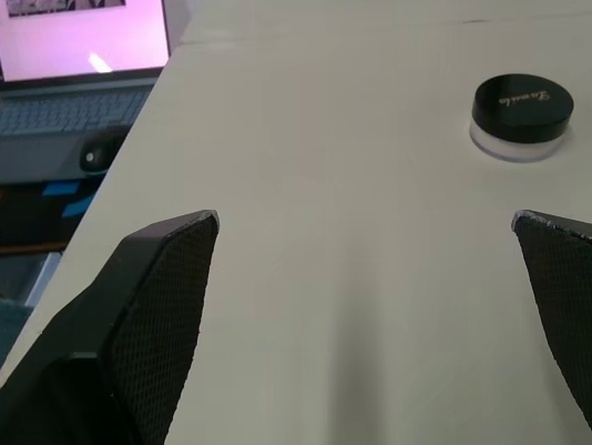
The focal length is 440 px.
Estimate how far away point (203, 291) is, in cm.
9.0
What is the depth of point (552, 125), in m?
0.230
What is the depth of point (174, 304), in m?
0.074
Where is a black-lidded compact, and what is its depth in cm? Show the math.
Location: (521, 111)
Edge pixels: (472, 108), (567, 127)
Apparent size = sqrt((567 - 472)^2 + (127 - 108)^2) = 97 px
Actual size: about 5.0 cm
Distance from the camera = focal length * actual size / apparent size = 440 * 5.0 / 97 = 22.7 cm
